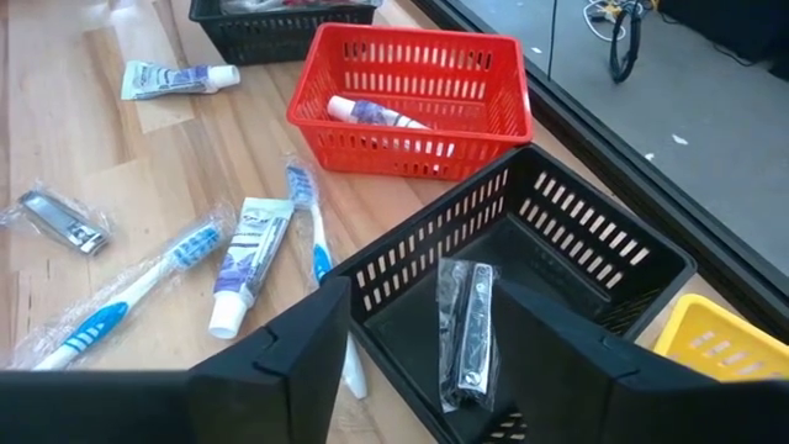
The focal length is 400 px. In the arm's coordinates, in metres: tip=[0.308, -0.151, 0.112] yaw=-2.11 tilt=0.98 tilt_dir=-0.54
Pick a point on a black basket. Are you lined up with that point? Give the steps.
Black basket: at (530, 264)
Spot straight below the gripper: (410, 393)
Gap right in the image ≈ 0.078 m
Gap up in the image ≈ 0.077 m
Image right, in the arm's axes = (cos(yaw), sin(yaw)) = (cos(-2.11), sin(-2.11)) = (-0.513, -0.858)
Image up, in the arm's axes = (-sin(yaw), cos(yaw)) = (0.858, -0.513)
Move = gap right × image right + gap up × image up = 0.078 × (-0.513, -0.858) + 0.077 × (0.858, -0.513) = (0.026, -0.106) m
Target = tip + move = (0.308, -0.151) + (0.026, -0.106) = (0.334, -0.257) m
Length of the move = √(0.026² + (-0.106)²) = 0.109 m
Lined up (within 0.02 m)? 0.109 ≥ 0.02, so no
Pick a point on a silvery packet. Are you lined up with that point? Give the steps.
Silvery packet: at (56, 220)
Spot straight below the gripper: (410, 393)
Gap right in the image ≈ -0.228 m
Gap up in the image ≈ 0.101 m
Image right, in the arm's axes = (cos(yaw), sin(yaw)) = (cos(-2.11), sin(-2.11)) = (-0.513, -0.858)
Image up, in the arm's axes = (-sin(yaw), cos(yaw)) = (0.858, -0.513)
Move = gap right × image right + gap up × image up = -0.228 × (-0.513, -0.858) + 0.101 × (0.858, -0.513) = (0.204, 0.144) m
Target = tip + move = (0.308, -0.151) + (0.204, 0.144) = (0.512, -0.007) m
Length of the move = √(0.204² + 0.144²) = 0.250 m
Lined up (within 0.02 m)? 0.250 ≥ 0.02, so no
